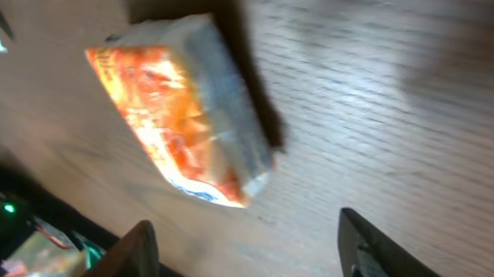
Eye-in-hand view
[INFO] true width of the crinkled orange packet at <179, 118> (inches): 1.8
